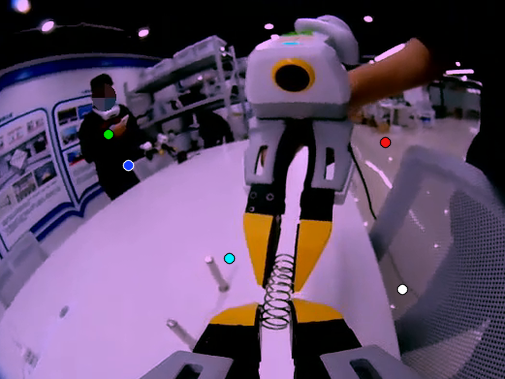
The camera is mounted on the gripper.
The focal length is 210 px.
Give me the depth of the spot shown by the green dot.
1.17 m
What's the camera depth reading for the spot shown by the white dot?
0.19 m
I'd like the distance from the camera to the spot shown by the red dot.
3.31 m
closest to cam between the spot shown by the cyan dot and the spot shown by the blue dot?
the spot shown by the cyan dot
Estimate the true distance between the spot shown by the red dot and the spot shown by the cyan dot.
4.09 m
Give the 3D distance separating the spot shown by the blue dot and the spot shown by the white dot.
1.59 m
